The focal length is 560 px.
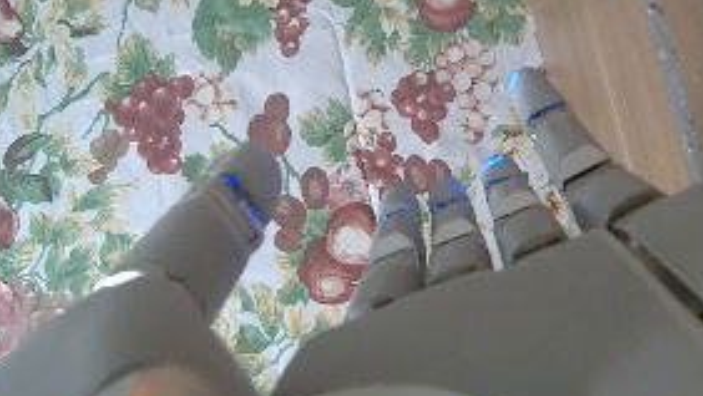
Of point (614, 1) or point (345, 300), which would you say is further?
point (345, 300)

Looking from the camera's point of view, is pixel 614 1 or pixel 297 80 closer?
pixel 614 1

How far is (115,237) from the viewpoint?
56.5cm

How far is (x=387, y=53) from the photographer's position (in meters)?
0.53

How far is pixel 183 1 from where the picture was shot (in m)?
0.56

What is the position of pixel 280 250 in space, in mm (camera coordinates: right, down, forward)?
(-61, 42, 539)

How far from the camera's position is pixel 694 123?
235mm

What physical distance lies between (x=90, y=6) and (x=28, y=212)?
191mm

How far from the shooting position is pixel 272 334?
540 mm

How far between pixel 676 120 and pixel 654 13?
5.0cm

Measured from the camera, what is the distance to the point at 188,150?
55.7cm

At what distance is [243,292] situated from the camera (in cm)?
54.4

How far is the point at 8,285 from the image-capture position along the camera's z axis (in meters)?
0.58

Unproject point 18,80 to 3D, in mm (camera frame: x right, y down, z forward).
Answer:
(-316, -108, 589)

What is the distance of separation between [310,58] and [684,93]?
0.37 metres

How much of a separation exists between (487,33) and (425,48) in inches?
2.42

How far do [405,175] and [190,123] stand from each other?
209 millimetres

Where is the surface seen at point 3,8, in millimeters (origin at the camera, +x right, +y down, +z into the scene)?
(-338, -176, 597)

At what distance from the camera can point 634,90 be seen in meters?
0.30

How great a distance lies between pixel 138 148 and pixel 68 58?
0.11 m

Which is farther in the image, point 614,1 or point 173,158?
point 173,158
